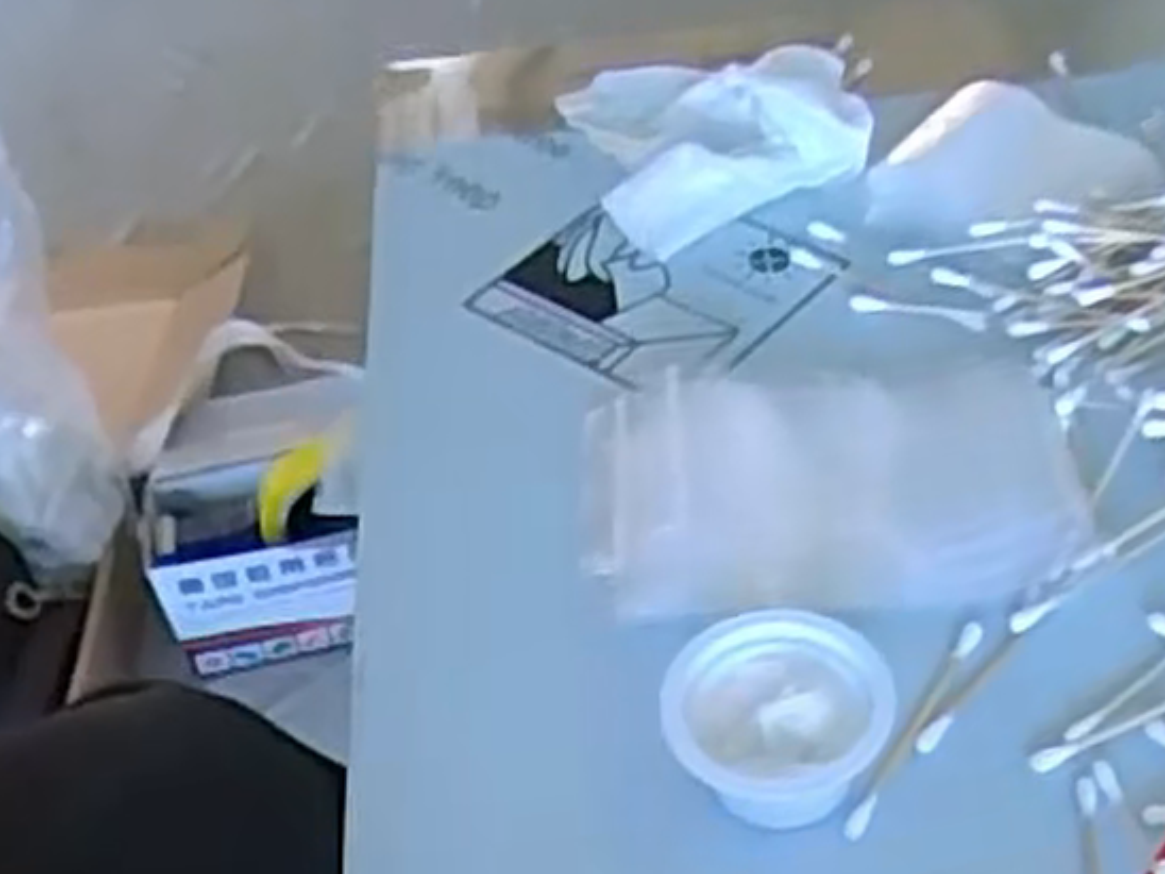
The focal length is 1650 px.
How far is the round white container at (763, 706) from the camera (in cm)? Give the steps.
Opposite edges: (659, 718), (896, 718)
Real size ≈ 5.8 cm
Size in the image = 896 − 659 = 237 px
Distance = focal length × real size / size in the image = 1650 × 5.8 / 237 = 40.4 cm
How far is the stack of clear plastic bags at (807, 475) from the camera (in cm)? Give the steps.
Opposite edges: (583, 504), (1082, 482)
Real size ≈ 14.4 cm
Size in the image = √((1082 − 583)² + (504 − 482)²) = 499 px
Distance = focal length × real size / size in the image = 1650 × 14.4 / 499 = 47.6 cm
